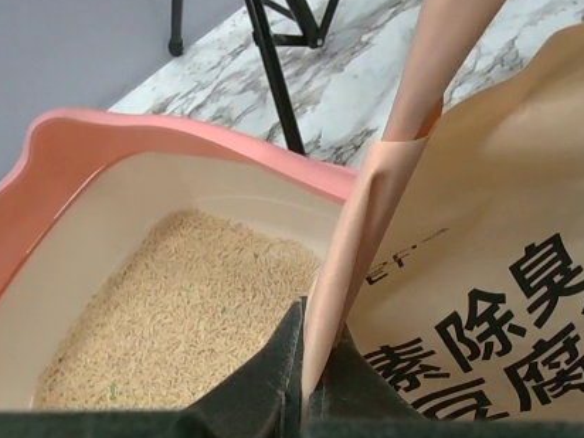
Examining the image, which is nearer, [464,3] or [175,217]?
[464,3]

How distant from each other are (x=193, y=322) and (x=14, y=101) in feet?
1.327

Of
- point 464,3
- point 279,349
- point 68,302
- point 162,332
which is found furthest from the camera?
point 68,302

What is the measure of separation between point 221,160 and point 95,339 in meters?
0.194

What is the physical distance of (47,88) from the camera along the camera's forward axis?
2.274ft

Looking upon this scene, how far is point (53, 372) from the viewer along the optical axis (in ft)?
1.577

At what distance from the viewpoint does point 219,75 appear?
66.7 centimetres

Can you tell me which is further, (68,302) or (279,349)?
(68,302)

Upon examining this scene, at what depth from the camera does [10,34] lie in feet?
2.120

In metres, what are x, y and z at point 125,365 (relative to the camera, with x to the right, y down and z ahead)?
(-0.133, 0.117, 0.452)

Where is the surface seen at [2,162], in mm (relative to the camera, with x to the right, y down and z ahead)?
(-354, -69, 713)

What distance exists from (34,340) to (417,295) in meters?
0.422

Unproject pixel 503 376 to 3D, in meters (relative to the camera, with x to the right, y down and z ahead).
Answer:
(0.063, 0.047, 0.158)

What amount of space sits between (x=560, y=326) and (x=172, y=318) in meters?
0.358

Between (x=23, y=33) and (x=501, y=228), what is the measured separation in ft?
2.134

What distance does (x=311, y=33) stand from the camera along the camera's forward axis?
0.571 m

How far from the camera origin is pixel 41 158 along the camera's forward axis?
43.8cm

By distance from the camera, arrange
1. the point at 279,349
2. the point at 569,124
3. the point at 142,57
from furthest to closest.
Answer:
1. the point at 142,57
2. the point at 569,124
3. the point at 279,349

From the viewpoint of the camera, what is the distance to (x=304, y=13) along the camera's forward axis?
0.557m

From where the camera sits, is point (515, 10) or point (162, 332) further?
point (515, 10)

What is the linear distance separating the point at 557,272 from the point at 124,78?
26.47 inches

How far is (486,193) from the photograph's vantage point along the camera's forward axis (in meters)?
0.143

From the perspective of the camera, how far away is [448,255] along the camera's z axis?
0.486 feet
